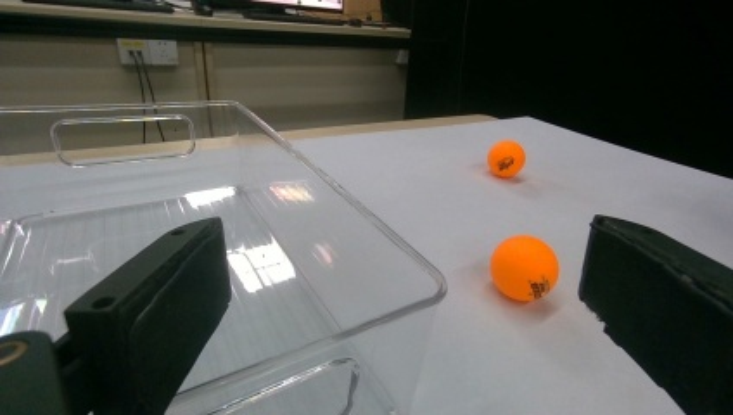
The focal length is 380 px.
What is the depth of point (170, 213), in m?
0.289
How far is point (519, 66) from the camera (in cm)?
114.5
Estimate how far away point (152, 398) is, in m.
0.061
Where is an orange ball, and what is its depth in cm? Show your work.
Pixel: (526, 265)
Endpoints: (500, 291), (547, 245)
Apparent size = √((547 - 500)² + (291 - 245)²) = 66 px
Actual size ≈ 3.9 cm
Distance = focal length × actual size / apparent size = 380 × 3.9 / 66 = 22.5 cm
